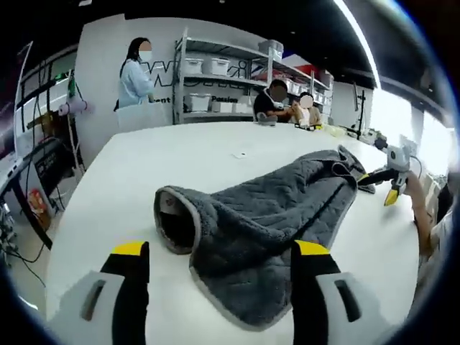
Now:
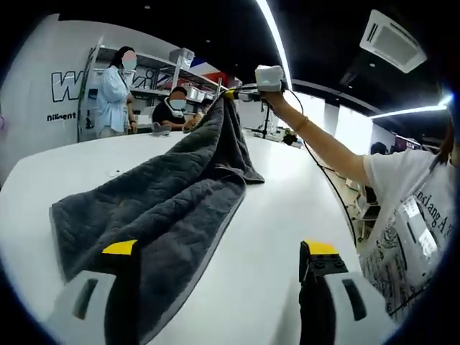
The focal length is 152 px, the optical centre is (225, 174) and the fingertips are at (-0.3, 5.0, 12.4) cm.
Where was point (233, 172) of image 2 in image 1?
[348, 172]
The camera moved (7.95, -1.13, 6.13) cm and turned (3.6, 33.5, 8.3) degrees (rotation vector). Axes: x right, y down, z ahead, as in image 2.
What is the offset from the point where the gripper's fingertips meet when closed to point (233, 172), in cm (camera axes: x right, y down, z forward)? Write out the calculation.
In image 1: (348, 172)
Lens distortion: too large to triangulate
Depth by eye ≈ 37.0 cm
Right of the camera = (x − centre x) × depth / focal length = (233 − 225) × 37.0 / 152 = 1.9 cm
Down from the camera = (y − centre y) × depth / focal length = (172 − 174) × 37.0 / 152 = -0.5 cm
From the fingertips = (right, down, depth) − fingertips = (1.9, -0.5, 37.0) − (-0.3, 5.0, 12.4) = (2.2, -5.5, 24.6) cm
Between the fingers? no
